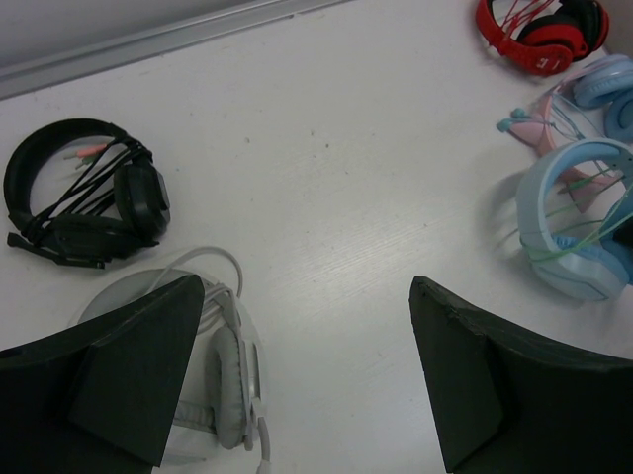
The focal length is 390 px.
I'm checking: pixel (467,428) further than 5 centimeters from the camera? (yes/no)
yes
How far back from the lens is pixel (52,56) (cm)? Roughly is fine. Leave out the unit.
52
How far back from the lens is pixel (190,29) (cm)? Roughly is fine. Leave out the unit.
55
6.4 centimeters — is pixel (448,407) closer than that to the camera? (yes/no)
no
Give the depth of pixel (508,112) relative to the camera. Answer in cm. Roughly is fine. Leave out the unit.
59
